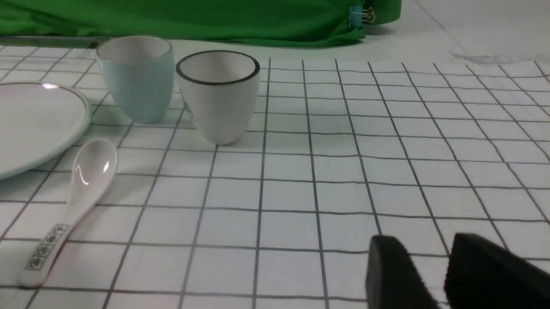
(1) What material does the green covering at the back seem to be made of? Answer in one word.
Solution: fabric
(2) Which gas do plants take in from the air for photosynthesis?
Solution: carbon dioxide
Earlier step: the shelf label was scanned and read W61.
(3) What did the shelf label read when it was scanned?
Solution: W61
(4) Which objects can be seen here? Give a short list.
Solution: two cups, a plate, a spoon, green cloth, a clip, gripper fingers
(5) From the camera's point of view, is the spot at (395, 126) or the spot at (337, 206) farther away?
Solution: spot at (395, 126)
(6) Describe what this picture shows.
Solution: A pale blue cup, a white cup with a dark rim, a white plate and a white spoon sit on a white surface with a black grid, with green cloth behind them and dark gripper fingers at the lower right.
